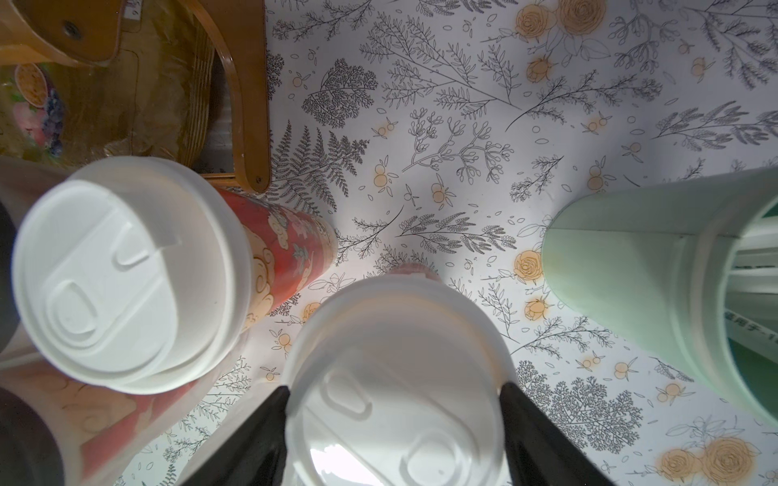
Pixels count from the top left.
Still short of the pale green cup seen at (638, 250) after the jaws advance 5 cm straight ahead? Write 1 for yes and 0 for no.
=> 1
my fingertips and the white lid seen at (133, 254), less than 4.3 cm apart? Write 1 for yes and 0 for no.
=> 0
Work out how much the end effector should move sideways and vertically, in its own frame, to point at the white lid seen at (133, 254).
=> 9.1 cm to the left, then 4.3 cm up
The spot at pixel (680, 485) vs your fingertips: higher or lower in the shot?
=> Lower
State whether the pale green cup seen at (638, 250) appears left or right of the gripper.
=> Right
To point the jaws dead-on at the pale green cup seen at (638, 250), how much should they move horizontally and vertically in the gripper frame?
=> 12.6 cm to the right, then 2.3 cm up
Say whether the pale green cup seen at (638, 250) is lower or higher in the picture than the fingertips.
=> Higher
